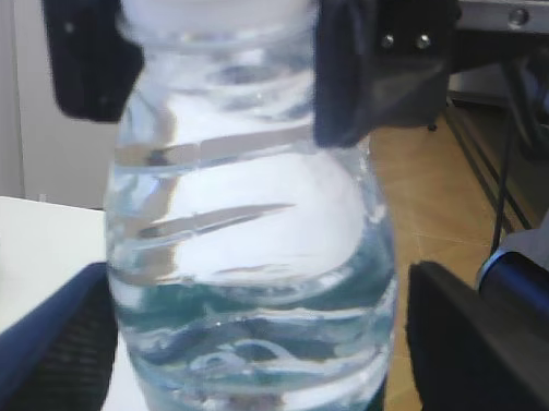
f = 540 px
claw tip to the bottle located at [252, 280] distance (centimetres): 2.6
